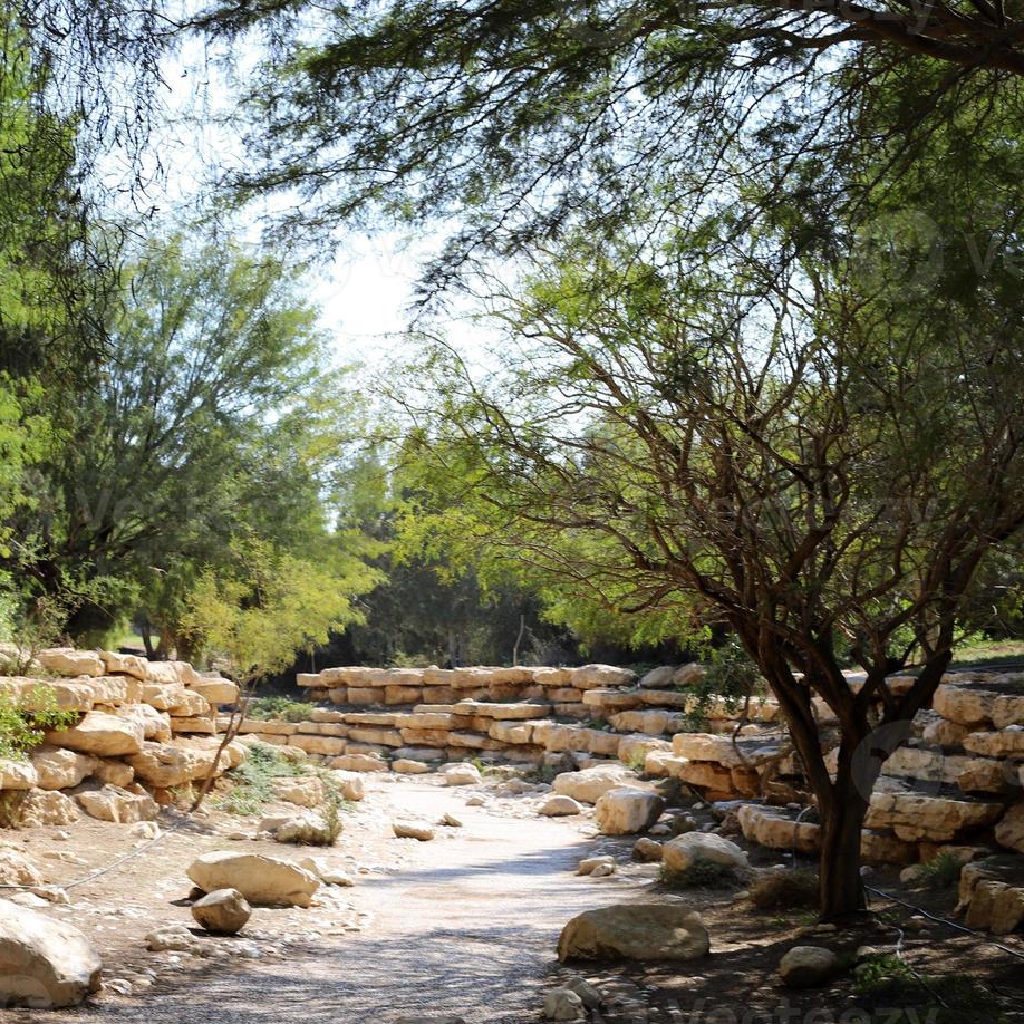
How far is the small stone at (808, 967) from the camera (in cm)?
651.6
